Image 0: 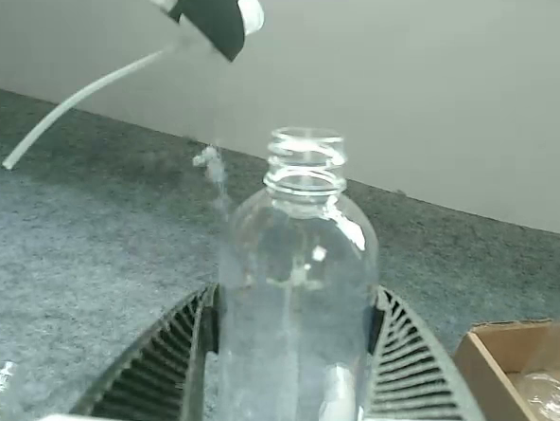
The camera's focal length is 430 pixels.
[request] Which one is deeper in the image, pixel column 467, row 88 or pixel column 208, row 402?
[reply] I think pixel column 467, row 88.
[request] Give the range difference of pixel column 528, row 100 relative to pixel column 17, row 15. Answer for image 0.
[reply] -0.133 m.
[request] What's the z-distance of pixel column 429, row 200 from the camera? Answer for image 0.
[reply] Approximately 0.446 m.
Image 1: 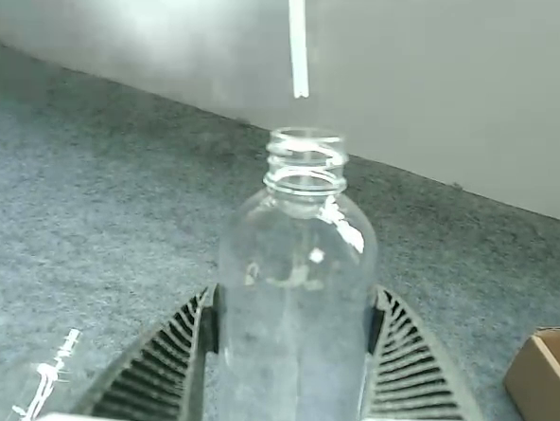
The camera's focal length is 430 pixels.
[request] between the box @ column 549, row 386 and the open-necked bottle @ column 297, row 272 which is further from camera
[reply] The box, I'd say.
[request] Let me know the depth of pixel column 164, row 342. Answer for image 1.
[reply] 0.122 m.
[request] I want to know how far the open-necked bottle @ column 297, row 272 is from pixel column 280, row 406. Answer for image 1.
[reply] approx 0.048 m
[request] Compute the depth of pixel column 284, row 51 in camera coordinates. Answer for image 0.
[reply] The camera is 0.425 m from pixel column 284, row 51.
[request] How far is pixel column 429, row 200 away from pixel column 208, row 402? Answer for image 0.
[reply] Somewhere around 0.316 m.
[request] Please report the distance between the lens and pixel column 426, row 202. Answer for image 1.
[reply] 0.403 m, roughly.
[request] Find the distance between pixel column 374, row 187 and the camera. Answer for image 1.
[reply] Approximately 0.413 m.
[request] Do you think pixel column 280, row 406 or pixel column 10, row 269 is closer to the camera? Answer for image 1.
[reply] Pixel column 280, row 406.
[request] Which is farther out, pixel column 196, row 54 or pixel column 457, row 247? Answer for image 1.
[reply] pixel column 196, row 54
